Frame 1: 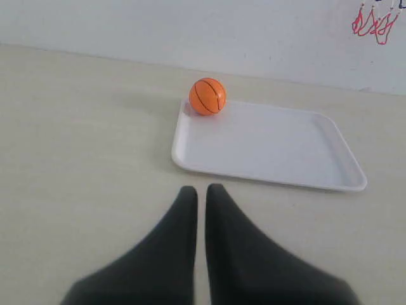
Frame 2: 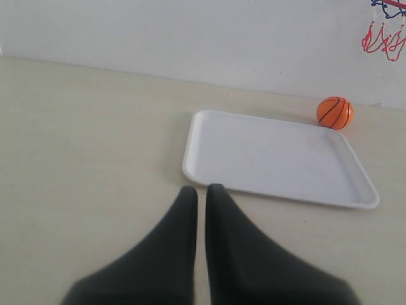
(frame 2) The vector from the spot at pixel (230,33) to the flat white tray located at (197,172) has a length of 13 in.
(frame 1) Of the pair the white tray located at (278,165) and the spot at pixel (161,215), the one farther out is the white tray located at (278,165).
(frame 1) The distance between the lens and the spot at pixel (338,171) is 17 in.
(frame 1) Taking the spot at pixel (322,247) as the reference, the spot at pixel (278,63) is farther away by 13 in.
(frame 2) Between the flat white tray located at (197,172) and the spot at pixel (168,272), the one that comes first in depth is the spot at pixel (168,272).
